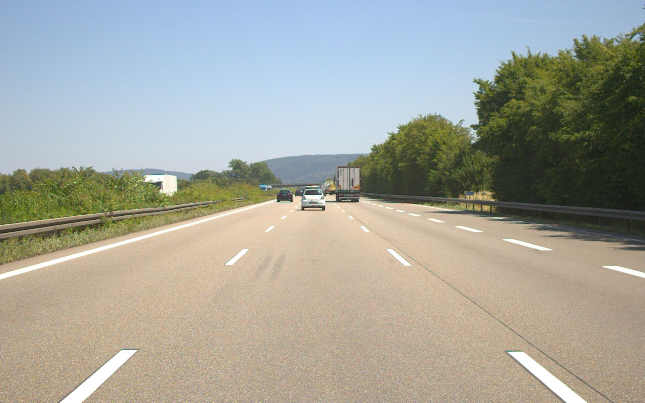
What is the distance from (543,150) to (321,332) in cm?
5646

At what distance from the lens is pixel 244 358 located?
1028 centimetres

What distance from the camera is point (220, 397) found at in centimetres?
841

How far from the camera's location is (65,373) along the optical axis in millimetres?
9432

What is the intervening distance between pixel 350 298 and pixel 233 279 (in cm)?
358

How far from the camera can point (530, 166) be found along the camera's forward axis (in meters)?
67.5

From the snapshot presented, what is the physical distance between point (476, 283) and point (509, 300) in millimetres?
2934

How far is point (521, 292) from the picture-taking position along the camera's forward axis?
17080 mm

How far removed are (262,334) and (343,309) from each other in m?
2.58

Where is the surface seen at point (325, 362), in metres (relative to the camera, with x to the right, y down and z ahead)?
(0.04, 1.44, 10.10)

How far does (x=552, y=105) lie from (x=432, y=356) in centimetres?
5178

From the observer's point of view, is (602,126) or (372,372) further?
(602,126)

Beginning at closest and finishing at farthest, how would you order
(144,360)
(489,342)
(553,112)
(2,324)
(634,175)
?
(144,360) < (489,342) < (2,324) < (634,175) < (553,112)

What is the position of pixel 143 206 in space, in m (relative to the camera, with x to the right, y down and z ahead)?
(-6.67, 0.34, 43.33)

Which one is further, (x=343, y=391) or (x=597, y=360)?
(x=597, y=360)

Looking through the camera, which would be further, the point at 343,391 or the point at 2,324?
the point at 2,324

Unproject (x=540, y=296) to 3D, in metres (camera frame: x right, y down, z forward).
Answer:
(3.13, 1.40, 16.38)

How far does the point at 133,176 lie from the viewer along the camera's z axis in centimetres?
4790

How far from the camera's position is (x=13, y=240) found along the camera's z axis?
2631 centimetres

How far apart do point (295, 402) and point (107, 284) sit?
33.5 feet

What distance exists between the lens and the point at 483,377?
9278 millimetres

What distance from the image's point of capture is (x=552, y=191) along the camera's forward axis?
5889 centimetres

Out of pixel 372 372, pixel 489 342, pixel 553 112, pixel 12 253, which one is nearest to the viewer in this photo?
pixel 372 372
